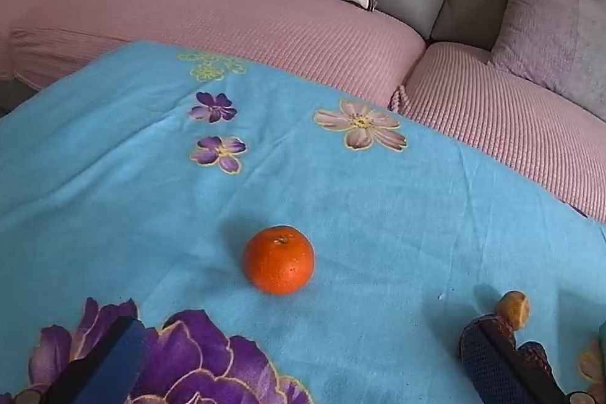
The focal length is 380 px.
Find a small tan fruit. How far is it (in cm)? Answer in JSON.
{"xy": [512, 306], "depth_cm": 21.0}
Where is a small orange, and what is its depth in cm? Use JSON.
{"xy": [279, 258], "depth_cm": 19.4}
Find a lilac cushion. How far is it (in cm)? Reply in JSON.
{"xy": [571, 38], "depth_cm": 56.5}
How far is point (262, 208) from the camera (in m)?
0.25
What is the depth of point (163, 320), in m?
0.17
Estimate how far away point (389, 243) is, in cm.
24.8
